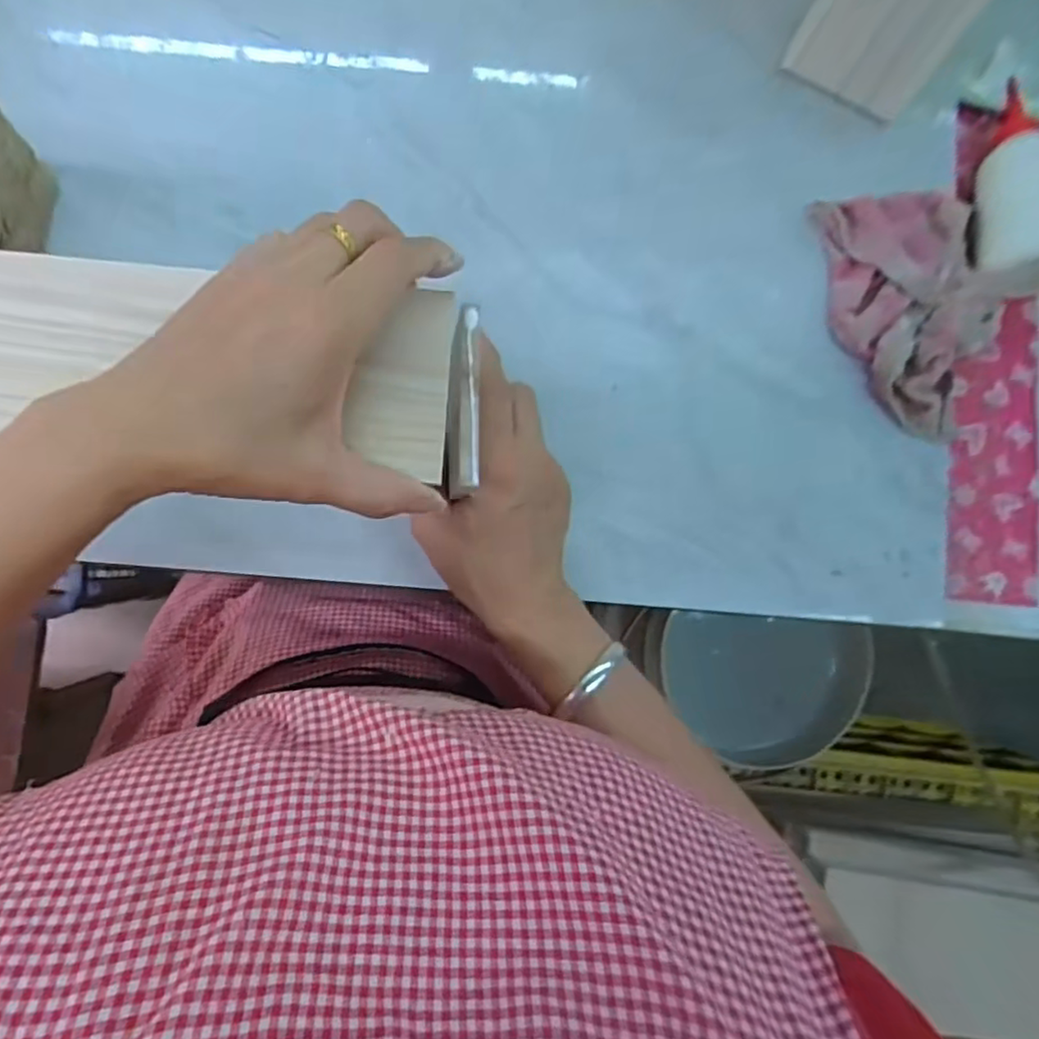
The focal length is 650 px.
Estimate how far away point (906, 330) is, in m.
0.415
